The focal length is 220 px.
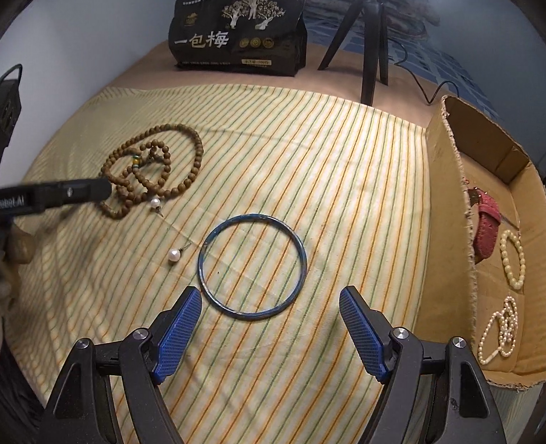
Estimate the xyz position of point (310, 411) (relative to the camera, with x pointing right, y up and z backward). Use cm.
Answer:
(2.3, -11.2, -9.4)

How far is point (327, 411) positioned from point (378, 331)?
0.074 meters

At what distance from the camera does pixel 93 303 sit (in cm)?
12.6

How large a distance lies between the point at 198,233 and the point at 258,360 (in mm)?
94

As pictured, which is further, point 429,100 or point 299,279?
point 429,100

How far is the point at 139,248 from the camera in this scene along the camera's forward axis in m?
0.146

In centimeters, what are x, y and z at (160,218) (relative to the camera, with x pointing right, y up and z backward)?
(-8.8, 0.3, -15.8)

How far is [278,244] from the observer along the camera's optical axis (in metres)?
0.146

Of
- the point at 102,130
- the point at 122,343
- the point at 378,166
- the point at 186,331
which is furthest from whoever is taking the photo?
the point at 102,130

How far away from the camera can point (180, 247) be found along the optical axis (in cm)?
14.7

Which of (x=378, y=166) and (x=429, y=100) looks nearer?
(x=378, y=166)

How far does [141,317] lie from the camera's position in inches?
4.83

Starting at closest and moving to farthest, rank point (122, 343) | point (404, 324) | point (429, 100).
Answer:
point (122, 343)
point (404, 324)
point (429, 100)

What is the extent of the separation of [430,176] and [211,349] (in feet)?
0.755

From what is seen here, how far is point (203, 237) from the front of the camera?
150 millimetres

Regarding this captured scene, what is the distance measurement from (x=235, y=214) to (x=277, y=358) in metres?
0.101

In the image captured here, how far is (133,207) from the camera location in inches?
6.49

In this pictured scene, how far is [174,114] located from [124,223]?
150 millimetres

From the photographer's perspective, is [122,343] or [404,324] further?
[404,324]

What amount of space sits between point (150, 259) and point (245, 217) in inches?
3.06

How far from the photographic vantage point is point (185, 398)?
98 mm

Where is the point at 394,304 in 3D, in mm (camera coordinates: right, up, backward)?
(81, -54, -123)

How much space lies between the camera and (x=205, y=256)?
0.469 feet
